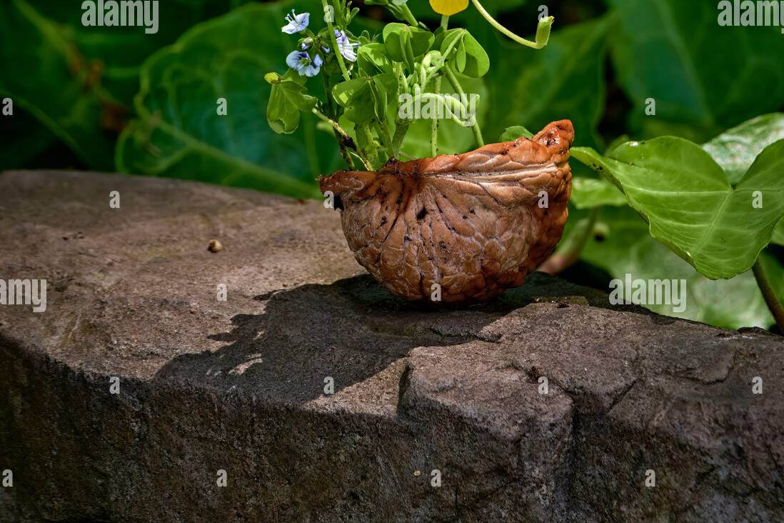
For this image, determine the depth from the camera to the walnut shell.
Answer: 267 mm
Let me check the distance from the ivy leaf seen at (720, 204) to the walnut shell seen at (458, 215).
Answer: 45 mm
